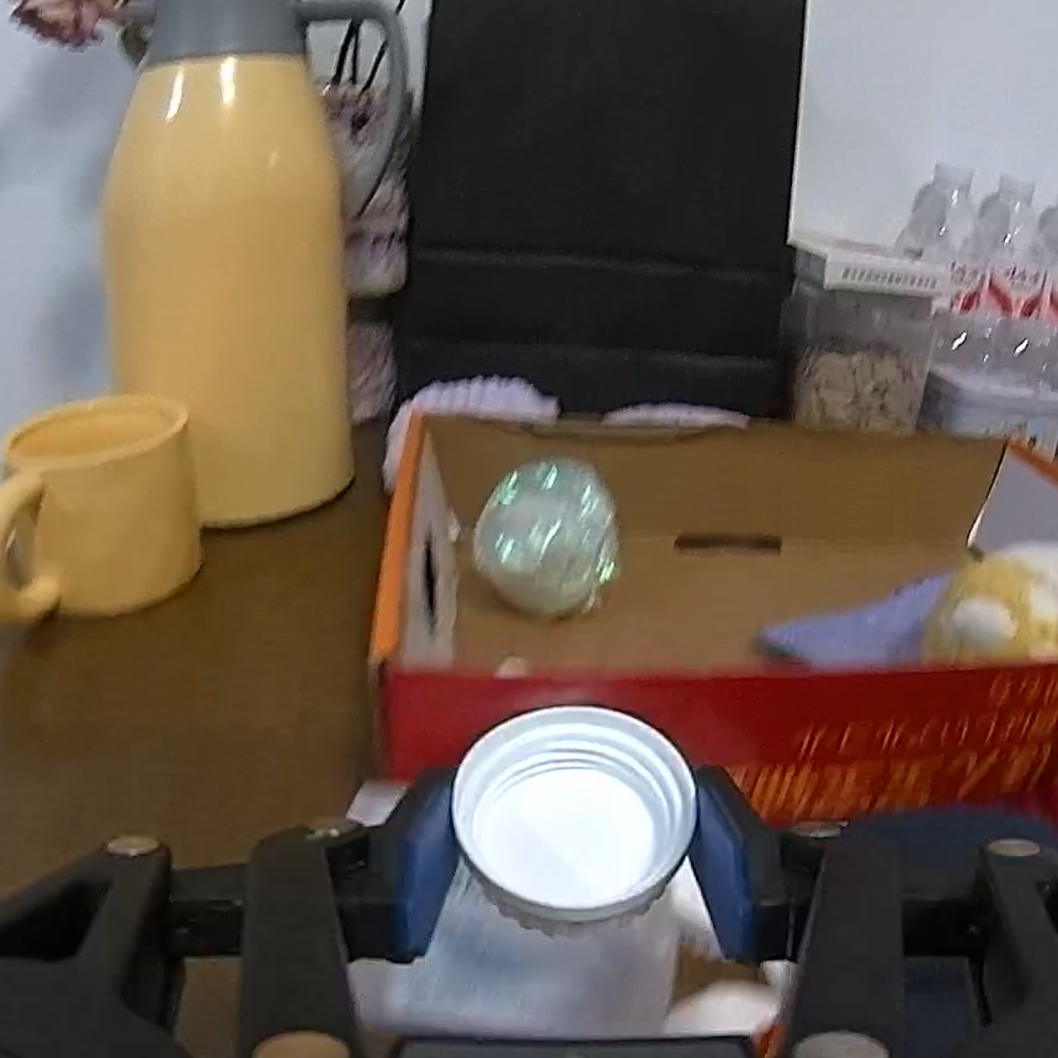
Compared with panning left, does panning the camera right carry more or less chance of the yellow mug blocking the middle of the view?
less

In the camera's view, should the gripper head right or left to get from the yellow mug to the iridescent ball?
right

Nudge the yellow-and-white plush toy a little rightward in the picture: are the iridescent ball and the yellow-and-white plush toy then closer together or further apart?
further apart

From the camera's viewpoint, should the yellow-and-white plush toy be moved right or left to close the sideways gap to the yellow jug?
left

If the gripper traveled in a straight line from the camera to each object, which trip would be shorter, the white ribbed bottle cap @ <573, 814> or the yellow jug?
the white ribbed bottle cap

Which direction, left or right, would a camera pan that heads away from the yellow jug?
right

